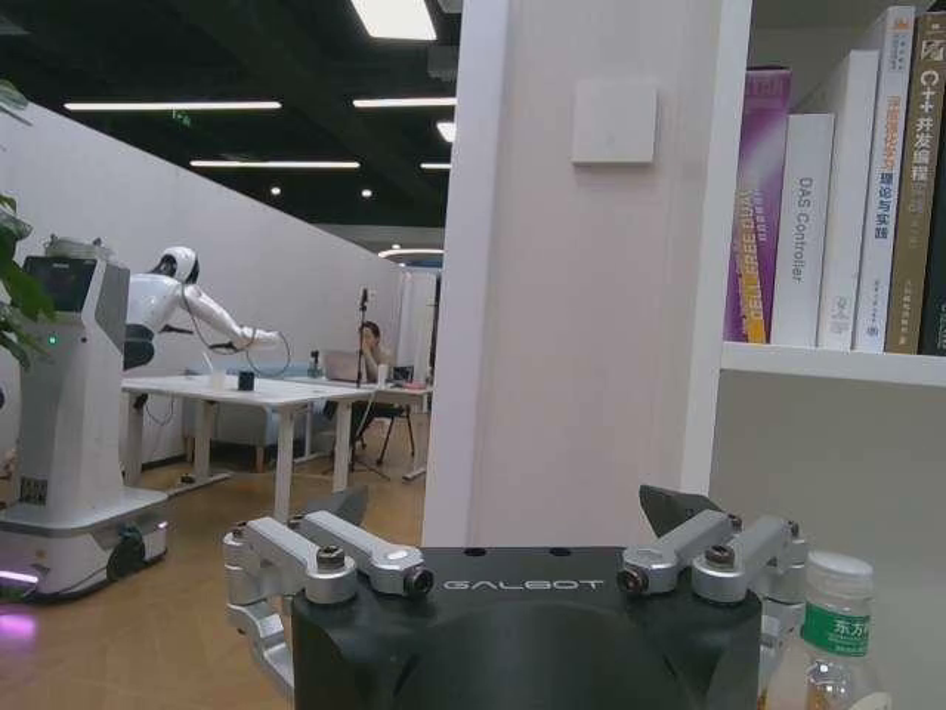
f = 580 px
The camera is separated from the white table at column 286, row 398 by 288.4cm.
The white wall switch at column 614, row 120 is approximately 8.4cm in width.
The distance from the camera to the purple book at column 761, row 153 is 41.4cm.
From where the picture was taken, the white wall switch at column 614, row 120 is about 60.9cm away.
